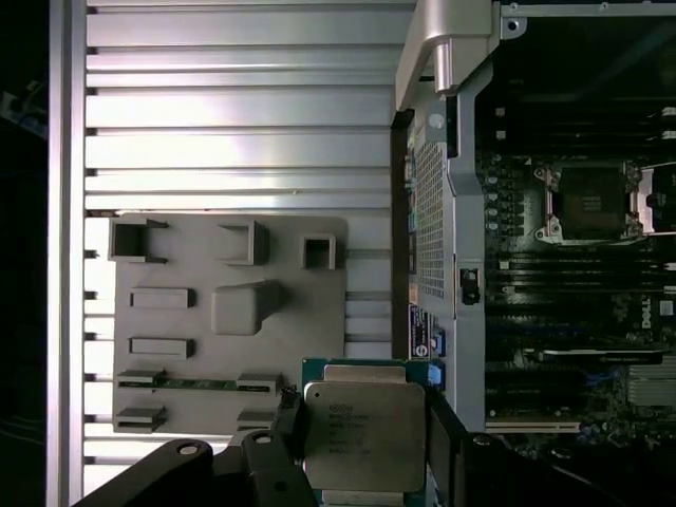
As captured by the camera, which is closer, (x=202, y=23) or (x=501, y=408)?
(x=501, y=408)

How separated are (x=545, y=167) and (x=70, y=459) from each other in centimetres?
52.7

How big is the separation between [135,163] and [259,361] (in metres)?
0.23

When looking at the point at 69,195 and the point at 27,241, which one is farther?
the point at 27,241

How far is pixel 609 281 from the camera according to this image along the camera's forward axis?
37.4cm

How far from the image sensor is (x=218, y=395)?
1.287 ft

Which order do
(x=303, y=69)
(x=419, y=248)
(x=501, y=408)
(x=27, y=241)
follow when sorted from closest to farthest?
(x=419, y=248) → (x=501, y=408) → (x=303, y=69) → (x=27, y=241)

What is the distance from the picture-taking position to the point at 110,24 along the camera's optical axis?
1.329ft

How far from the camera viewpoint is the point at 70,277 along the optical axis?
0.40 m

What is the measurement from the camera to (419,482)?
14.4 cm

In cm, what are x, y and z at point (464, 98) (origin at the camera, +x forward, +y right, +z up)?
(24.4, 7.5, 9.5)

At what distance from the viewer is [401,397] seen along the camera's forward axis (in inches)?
5.78

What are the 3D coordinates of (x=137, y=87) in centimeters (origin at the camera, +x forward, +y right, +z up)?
(40.4, -19.3, 17.0)

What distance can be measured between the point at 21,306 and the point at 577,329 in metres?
1.43

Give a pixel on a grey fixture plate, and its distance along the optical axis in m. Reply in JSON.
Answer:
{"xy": [227, 317], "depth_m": 0.254}

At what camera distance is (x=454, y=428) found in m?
0.13

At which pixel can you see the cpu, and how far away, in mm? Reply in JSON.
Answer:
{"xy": [365, 433], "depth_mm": 146}

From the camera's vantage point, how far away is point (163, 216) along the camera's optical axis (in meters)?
0.40

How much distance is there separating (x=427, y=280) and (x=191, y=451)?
226 millimetres
